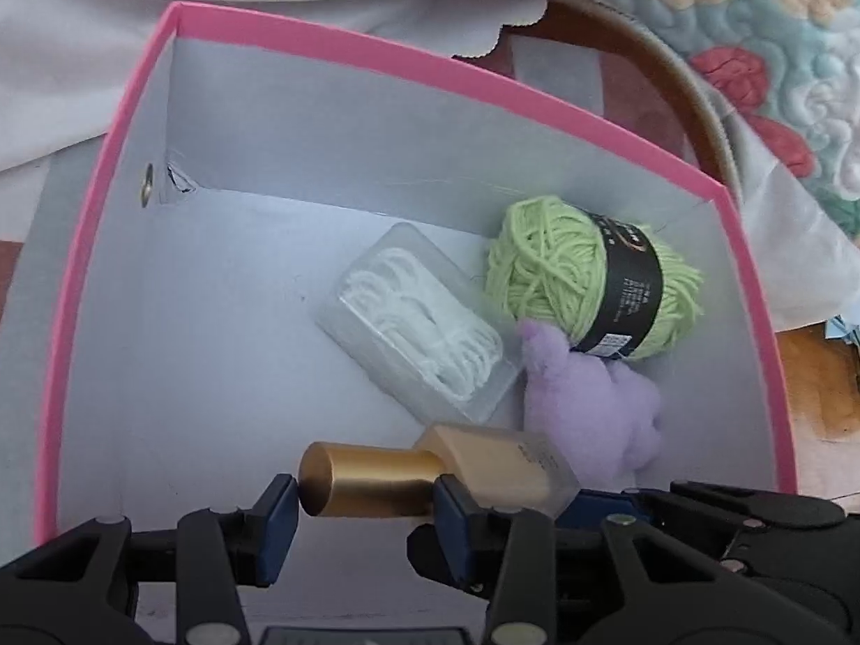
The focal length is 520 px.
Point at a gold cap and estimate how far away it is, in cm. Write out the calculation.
Pixel: (344, 480)
Opposite edges: (369, 517), (375, 447)
Apparent size = √((375 - 369)² + (517 - 447)²) = 70 px
Actual size ≈ 2.0 cm
Depth = focal length × actual size / apparent size = 520 × 2.0 / 70 = 14.9 cm
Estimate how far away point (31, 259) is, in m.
0.20
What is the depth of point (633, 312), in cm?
22.7
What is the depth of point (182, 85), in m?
0.17
